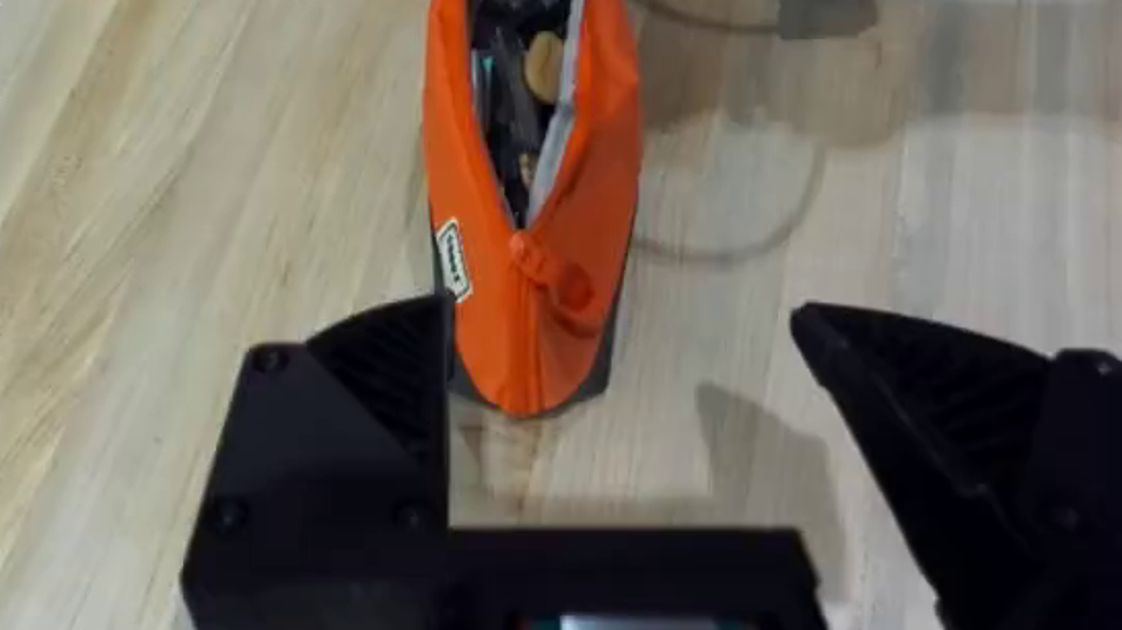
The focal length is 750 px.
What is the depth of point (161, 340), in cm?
38.8
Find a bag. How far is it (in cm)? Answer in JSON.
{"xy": [501, 223], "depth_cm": 28.2}
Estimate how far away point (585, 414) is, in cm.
34.5
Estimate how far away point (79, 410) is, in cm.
38.1
